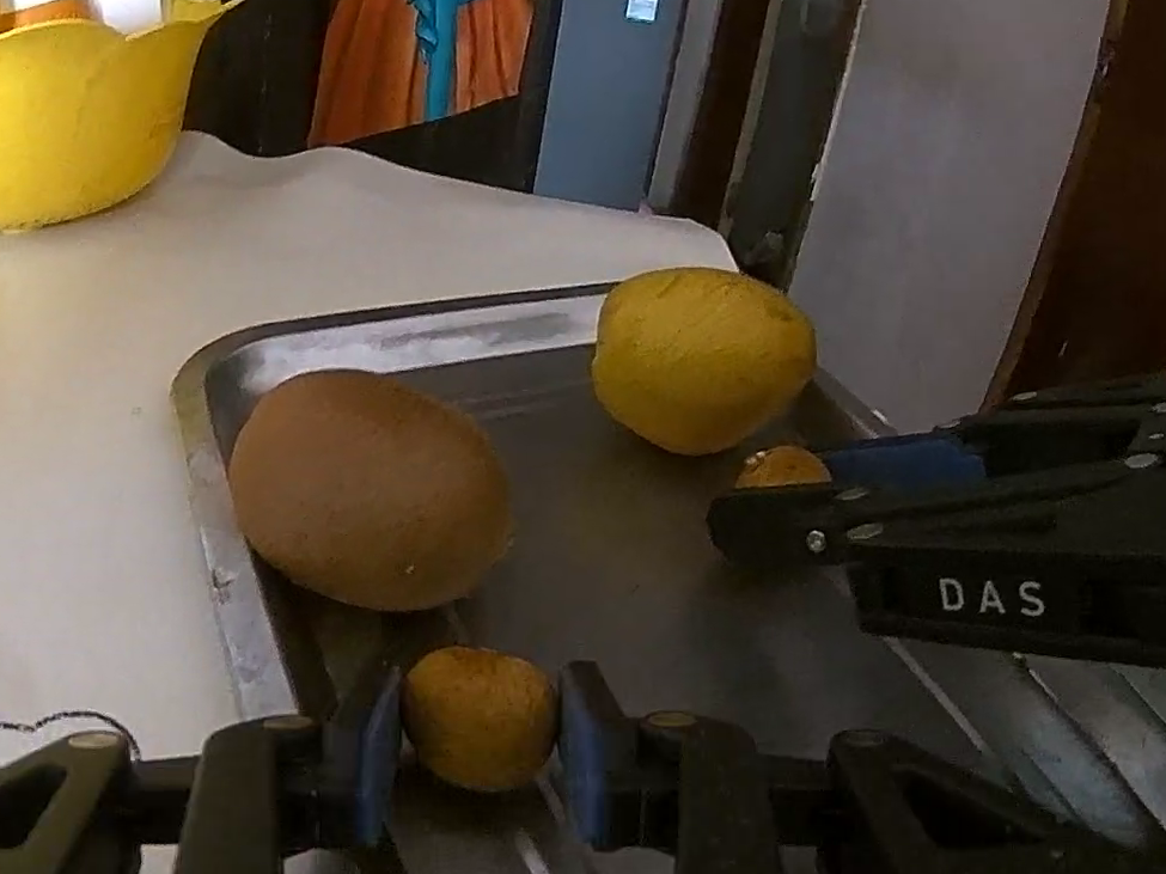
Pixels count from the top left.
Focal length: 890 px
Prompt: Can I get the width of the brown kiwi at 366,489? Tell me briefly.
Response: The brown kiwi at 366,489: about 6.2 cm.

Prompt: What is the distance between the small brownish-yellow round fruit at 480,711 and the brown kiwi at 366,489, measured point to point? Tell me briefly.
Response: Looks like 5.4 cm.

Prompt: distance camera the brown kiwi at 366,489
Tell me briefly.
Response: About 17.8 cm from the camera.

